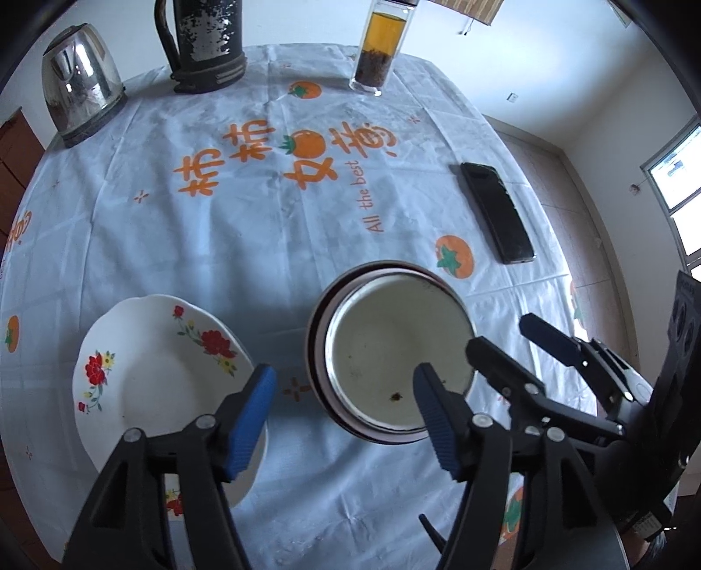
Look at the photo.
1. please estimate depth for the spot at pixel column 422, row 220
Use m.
0.284
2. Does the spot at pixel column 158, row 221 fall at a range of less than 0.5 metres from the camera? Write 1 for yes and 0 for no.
1
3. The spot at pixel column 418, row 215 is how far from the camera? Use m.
0.286
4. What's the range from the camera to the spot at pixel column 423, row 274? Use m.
0.186
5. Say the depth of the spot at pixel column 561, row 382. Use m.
0.266
